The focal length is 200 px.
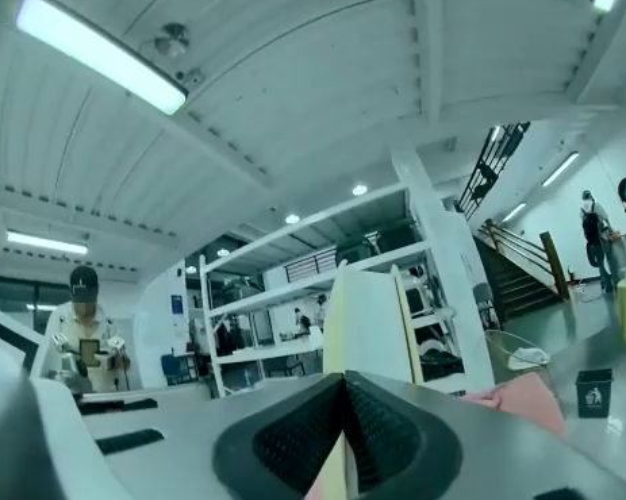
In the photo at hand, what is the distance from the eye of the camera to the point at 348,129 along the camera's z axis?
6.215 ft

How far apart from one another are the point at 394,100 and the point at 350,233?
130.8 cm

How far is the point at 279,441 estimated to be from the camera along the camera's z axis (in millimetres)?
58

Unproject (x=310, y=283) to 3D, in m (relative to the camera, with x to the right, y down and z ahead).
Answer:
(-0.021, 0.217, 1.339)

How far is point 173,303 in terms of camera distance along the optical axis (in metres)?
4.226

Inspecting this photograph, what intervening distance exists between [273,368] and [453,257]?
85.11 inches

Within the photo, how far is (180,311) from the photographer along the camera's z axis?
169.34 inches

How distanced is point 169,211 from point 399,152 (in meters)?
2.765

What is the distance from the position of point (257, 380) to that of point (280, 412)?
214.9 centimetres

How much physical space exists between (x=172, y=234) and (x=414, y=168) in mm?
3348

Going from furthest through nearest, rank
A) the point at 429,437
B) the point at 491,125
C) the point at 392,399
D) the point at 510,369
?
the point at 491,125 > the point at 510,369 > the point at 392,399 > the point at 429,437

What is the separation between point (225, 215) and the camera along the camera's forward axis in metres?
2.732

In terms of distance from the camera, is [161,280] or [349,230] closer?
[349,230]

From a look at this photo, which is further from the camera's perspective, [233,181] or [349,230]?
[233,181]

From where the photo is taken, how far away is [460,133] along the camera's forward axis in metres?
1.566

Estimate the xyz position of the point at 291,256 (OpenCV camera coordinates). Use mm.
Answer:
(-210, 56, 1986)

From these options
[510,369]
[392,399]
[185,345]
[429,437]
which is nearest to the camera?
[429,437]

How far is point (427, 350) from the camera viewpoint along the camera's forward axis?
1394 millimetres

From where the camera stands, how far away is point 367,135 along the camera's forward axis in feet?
6.461

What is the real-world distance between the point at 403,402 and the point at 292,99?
6.491 feet

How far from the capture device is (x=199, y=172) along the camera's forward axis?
6.668 feet

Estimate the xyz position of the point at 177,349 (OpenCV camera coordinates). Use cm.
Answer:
(-304.0, 204.4, 386.0)
